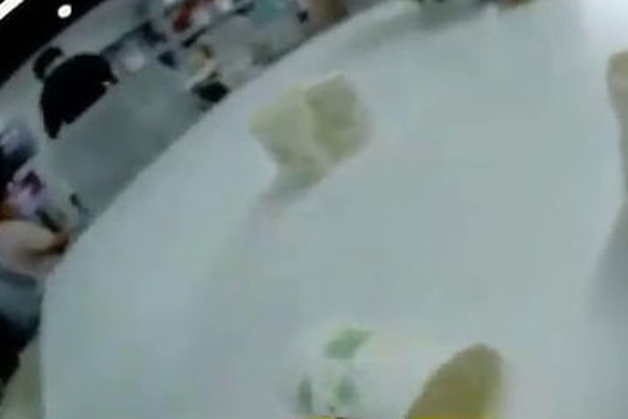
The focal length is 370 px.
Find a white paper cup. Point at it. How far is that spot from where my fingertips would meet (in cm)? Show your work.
Where the fingertips would meet: pixel (353, 404), depth ≈ 12.4 cm
White paper cup: pixel (281, 126), depth ≈ 34.6 cm
Forward = object depth − fingertip depth = 34.6 − 12.4 = 22.2 cm
Right of the fingertips ≈ -7.6 cm
Down from the fingertips ≈ -18.3 cm
Total distance = √(forward² + right² + down²) = √(22.2² + (-7.6)² + (-18.3)²) = 29.8 cm
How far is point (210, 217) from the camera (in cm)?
44.7
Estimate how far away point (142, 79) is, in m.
0.857
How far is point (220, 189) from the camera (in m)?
0.493
